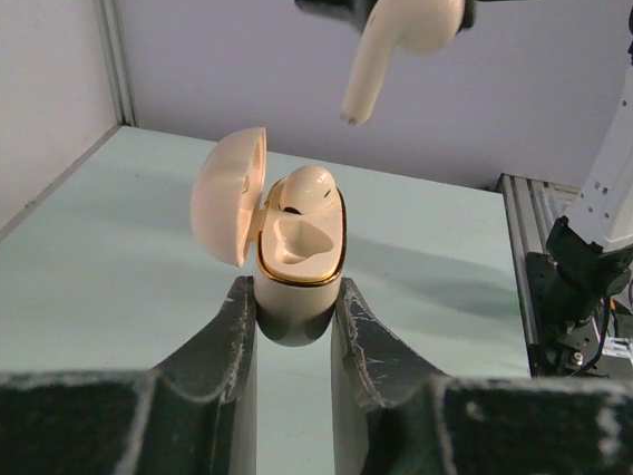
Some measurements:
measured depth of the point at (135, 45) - 84.3 centimeters
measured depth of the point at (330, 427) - 4.7 centimeters
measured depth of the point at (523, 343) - 59.6 centimeters
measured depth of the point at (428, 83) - 79.1 centimeters
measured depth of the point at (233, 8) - 77.2 centimeters
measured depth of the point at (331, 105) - 85.0 centimeters
